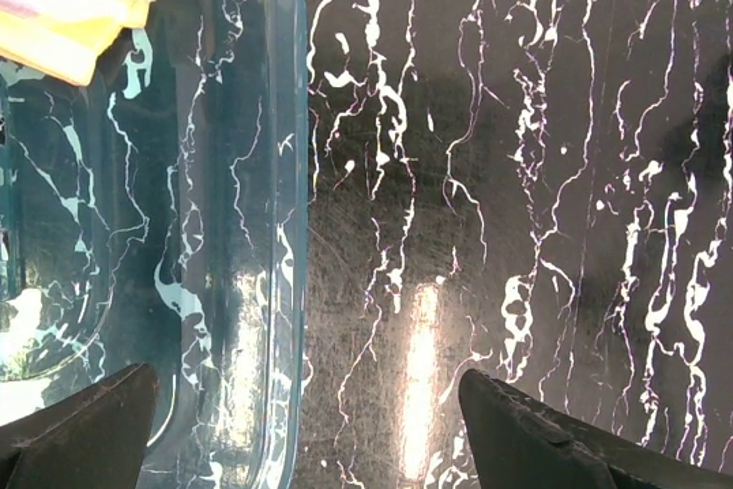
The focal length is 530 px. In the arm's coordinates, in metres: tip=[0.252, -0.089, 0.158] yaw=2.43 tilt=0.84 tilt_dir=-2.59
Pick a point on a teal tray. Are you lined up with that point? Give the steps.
Teal tray: at (264, 251)
Spot straight below the gripper: (220, 324)
Error right in the picture: about 0.024 m
Error up in the picture: about 0.041 m
Picture right, in the arm's axes = (cos(yaw), sin(yaw)) = (cos(2.43), sin(2.43)) = (-0.757, 0.653)
Picture up, in the arm's axes = (-sin(yaw), cos(yaw)) = (-0.653, -0.757)
Move = error right * picture right + error up * picture up = 0.024 * (-0.757, 0.653) + 0.041 * (-0.653, -0.757) = (-0.045, -0.015) m
Goal = tip + move = (0.252, -0.089) + (-0.045, -0.015) = (0.207, -0.104) m
Length of the move = sqrt((-0.045)^2 + (-0.015)^2) = 0.047 m
Lined up (within 0.02 m)? 0.047 >= 0.02, so no
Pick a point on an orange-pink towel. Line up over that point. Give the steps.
Orange-pink towel: at (27, 12)
Spot straight below the gripper: (220, 324)
Error right in the picture: about -0.088 m
Error up in the picture: about 0.138 m
Picture right, in the arm's axes = (cos(yaw), sin(yaw)) = (cos(2.43), sin(2.43)) = (-0.757, 0.653)
Picture up, in the arm's axes = (-sin(yaw), cos(yaw)) = (-0.653, -0.757)
Move = error right * picture right + error up * picture up = -0.088 * (-0.757, 0.653) + 0.138 * (-0.653, -0.757) = (-0.023, -0.162) m
Goal = tip + move = (0.252, -0.089) + (-0.023, -0.162) = (0.229, -0.251) m
Length of the move = sqrt((-0.023)^2 + (-0.162)^2) = 0.164 m
Lined up already (within 0.02 m)? 0.164 >= 0.02, so no
